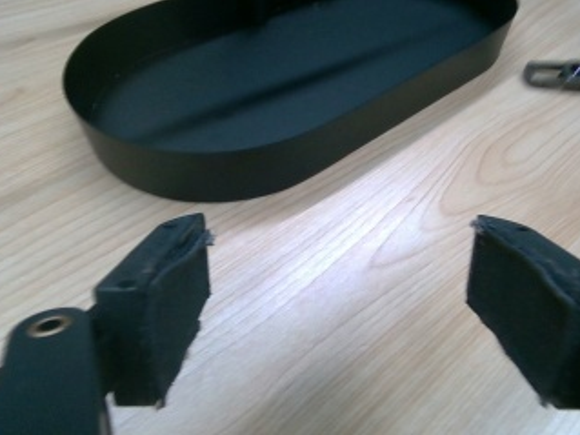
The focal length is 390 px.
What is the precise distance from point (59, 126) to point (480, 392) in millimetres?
234

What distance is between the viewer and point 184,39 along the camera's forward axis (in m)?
0.263

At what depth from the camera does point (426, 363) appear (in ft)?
0.439

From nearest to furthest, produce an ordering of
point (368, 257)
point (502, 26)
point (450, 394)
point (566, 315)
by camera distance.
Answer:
1. point (566, 315)
2. point (450, 394)
3. point (368, 257)
4. point (502, 26)

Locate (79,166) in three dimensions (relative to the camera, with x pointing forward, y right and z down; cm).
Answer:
(19.6, -10.4, -2.5)

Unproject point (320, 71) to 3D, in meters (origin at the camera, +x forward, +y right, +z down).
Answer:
(0.247, 0.020, -0.092)

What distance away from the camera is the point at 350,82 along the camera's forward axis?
9.43 inches

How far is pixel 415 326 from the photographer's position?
14.2 centimetres

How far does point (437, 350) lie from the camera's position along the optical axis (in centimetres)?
13.6

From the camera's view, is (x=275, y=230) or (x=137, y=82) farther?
(x=137, y=82)

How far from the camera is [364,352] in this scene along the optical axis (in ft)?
0.448

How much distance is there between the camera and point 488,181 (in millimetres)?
189

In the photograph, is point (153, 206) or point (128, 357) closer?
point (128, 357)

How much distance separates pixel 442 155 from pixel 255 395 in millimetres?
146

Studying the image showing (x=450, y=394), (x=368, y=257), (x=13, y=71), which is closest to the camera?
(x=450, y=394)

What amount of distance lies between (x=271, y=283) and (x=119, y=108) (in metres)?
0.141

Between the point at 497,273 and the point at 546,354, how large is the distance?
1.9 cm

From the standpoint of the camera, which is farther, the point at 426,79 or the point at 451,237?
the point at 426,79

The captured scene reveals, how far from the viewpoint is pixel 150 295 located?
6.7cm

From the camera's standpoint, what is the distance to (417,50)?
26.5 centimetres

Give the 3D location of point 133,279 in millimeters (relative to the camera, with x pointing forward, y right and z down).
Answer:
(70, -27, 11)

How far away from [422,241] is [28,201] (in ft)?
0.584
